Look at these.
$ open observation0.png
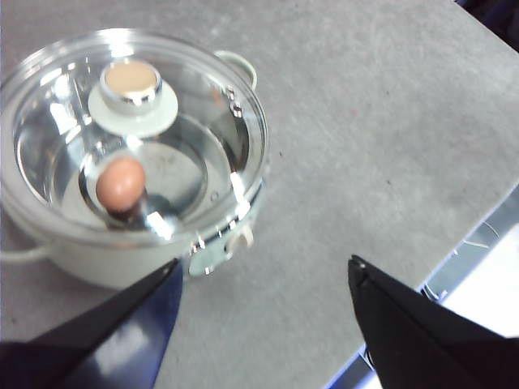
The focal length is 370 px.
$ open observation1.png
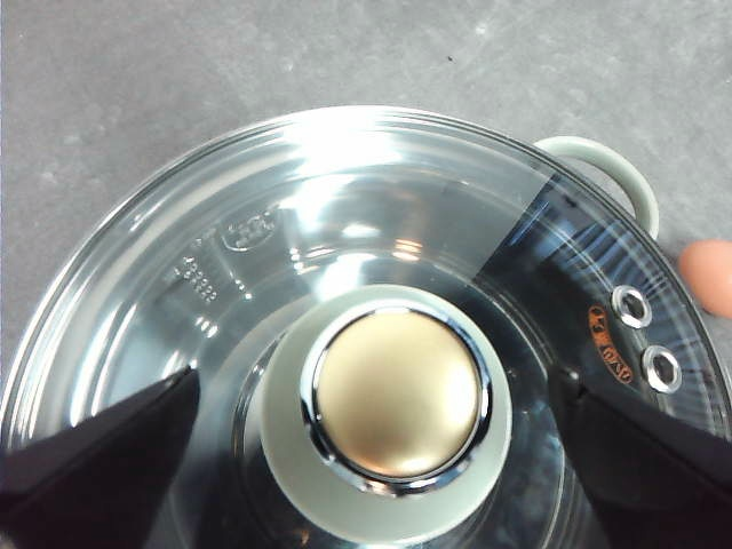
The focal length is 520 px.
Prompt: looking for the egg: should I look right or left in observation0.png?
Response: left

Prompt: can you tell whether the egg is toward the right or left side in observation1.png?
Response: right

